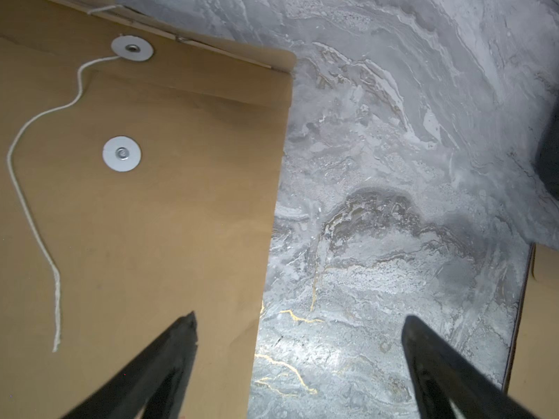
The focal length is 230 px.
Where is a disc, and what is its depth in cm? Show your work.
Location: (121, 153)
Opposite edges: (121, 136), (121, 171)
Apparent size = 171 − 136 = 35 px
Physical size ≈ 2.5 cm
Depth = focal length × physical size / apparent size = 230 × 2.5 / 35 = 16.4 cm
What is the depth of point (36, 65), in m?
0.16
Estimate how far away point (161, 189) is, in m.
0.18
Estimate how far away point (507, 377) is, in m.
0.31
